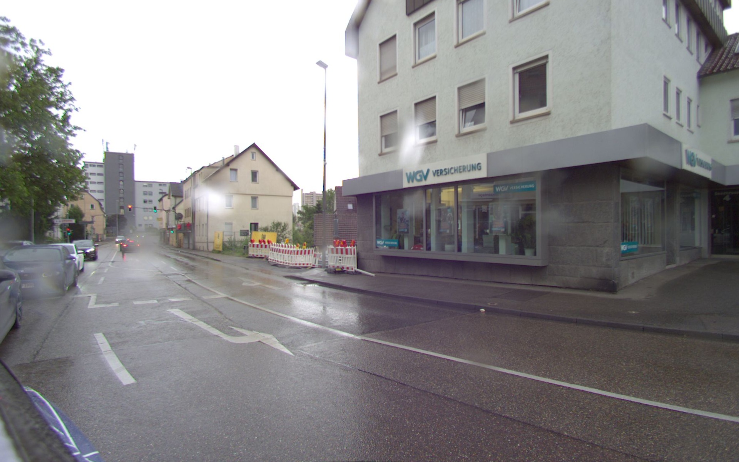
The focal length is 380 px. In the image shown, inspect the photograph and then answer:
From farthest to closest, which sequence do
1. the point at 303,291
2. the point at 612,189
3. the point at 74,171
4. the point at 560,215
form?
1. the point at 74,171
2. the point at 303,291
3. the point at 560,215
4. the point at 612,189

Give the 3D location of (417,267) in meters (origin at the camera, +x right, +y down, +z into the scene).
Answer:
(1.90, 1.28, 13.49)

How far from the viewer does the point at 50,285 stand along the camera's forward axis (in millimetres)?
10488

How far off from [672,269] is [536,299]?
18.9 ft

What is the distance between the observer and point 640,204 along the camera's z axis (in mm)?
13014

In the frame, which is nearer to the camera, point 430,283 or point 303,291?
point 430,283

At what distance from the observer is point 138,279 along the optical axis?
1560 cm

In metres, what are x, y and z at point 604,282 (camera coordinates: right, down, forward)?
(5.56, 1.19, 8.89)

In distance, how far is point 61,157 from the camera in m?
23.8

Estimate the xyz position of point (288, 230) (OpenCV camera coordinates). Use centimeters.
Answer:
(-893, 8, 4518)

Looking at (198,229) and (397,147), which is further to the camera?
(198,229)

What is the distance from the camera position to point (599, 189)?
896 cm

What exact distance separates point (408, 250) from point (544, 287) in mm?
4739

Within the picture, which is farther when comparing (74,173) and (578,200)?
(74,173)

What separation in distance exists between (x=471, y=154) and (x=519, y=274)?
12.4ft

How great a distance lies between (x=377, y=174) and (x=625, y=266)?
27.8 ft

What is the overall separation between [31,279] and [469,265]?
12176 mm

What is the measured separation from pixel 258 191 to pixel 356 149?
29708mm

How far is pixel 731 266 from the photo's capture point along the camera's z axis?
11.5 meters

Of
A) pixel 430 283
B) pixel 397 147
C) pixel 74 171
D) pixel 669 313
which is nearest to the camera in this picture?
pixel 669 313

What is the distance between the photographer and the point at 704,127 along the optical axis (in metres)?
14.4

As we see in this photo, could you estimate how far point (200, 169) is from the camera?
43.6 metres

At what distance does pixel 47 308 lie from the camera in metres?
8.66
